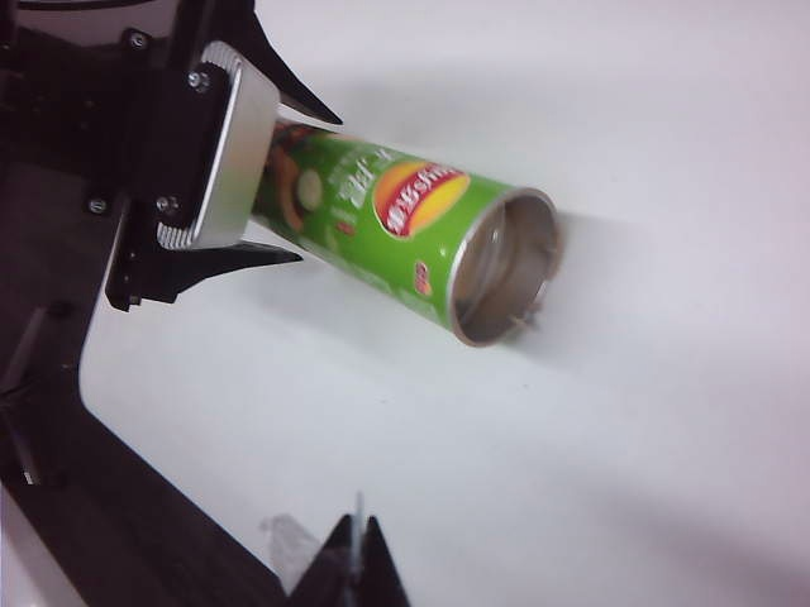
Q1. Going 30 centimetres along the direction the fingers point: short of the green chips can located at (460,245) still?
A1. Nope.

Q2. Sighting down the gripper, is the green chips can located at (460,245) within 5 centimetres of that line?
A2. Yep.

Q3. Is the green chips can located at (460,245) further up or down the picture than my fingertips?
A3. Up.

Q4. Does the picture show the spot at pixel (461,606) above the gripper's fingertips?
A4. Nope.

